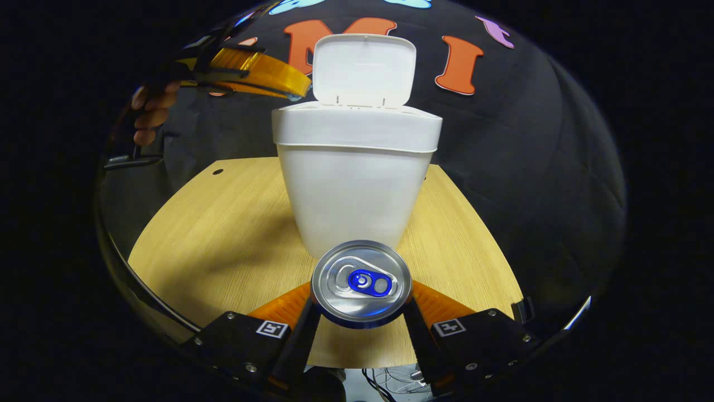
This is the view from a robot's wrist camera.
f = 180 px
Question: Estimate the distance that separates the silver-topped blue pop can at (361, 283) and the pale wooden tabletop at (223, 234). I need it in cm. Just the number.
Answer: 41.8

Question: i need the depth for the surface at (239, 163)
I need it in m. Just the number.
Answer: 0.668

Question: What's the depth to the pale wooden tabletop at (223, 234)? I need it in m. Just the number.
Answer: 0.348

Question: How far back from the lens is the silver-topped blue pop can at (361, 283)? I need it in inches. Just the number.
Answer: 4.2

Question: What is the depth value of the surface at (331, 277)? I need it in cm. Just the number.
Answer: 11.0

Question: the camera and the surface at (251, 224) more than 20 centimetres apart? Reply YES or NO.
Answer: YES

